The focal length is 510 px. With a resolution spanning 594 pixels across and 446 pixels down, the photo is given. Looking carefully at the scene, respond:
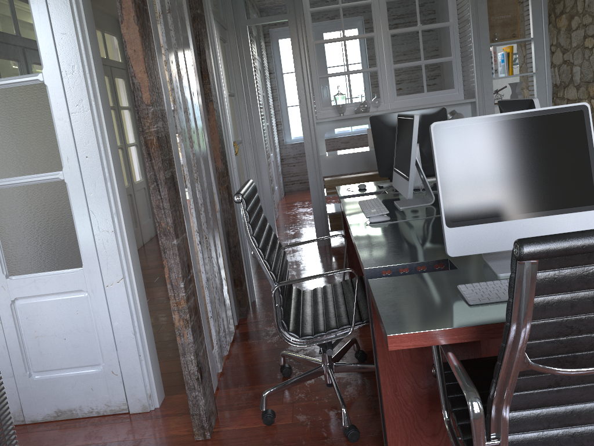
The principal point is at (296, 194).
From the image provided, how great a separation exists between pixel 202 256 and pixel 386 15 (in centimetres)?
340

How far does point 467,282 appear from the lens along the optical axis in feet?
5.08

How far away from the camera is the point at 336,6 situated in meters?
4.97

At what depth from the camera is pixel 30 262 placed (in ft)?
7.76

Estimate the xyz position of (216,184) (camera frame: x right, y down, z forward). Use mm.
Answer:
(-502, -61, 3189)

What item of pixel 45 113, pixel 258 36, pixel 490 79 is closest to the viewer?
pixel 45 113

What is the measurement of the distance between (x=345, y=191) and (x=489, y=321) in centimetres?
221

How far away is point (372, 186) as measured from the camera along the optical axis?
11.6 feet

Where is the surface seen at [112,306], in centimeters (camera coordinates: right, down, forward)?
(-85, 52, 236)

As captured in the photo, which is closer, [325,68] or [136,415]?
[136,415]

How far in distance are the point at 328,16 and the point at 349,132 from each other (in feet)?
12.4

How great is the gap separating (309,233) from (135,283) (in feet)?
10.9

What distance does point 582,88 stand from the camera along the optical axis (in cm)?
417

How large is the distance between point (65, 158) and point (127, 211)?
359mm

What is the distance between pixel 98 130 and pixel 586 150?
1884mm

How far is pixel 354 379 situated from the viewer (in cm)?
249

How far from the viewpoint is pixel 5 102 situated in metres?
2.25

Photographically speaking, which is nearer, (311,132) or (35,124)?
(35,124)

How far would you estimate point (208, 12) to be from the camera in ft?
11.2

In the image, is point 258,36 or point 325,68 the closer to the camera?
point 325,68

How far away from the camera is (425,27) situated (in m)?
4.97

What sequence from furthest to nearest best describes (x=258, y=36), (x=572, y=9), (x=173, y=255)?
(x=258, y=36) → (x=572, y=9) → (x=173, y=255)

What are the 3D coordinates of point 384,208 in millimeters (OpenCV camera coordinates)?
(458, 73, 2694)
